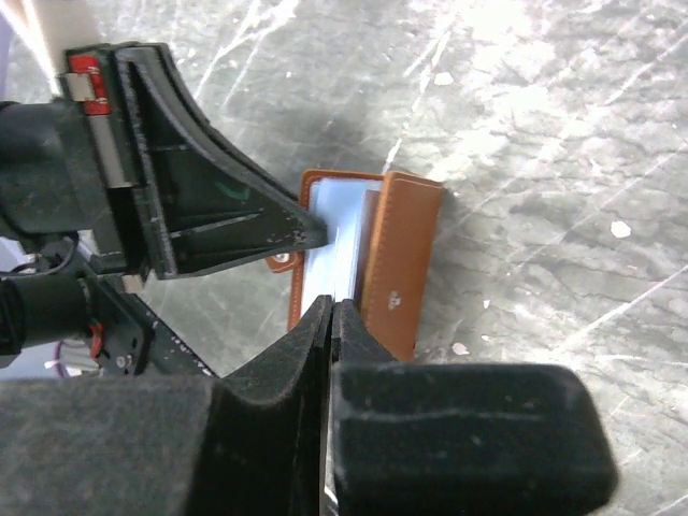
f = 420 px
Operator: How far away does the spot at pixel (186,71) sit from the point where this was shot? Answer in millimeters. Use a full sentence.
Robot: From where the picture was taken, the spot at pixel (186,71) is about 323 mm away.
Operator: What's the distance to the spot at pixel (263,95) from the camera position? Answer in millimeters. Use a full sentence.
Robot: The distance between the camera and the spot at pixel (263,95) comes out to 284 mm.
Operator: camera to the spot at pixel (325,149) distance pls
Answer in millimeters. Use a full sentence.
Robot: From the lens, the spot at pixel (325,149) is about 261 mm away.
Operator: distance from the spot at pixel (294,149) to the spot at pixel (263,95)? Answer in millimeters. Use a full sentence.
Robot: The Euclidean distance from the spot at pixel (294,149) to the spot at pixel (263,95) measures 46 mm.
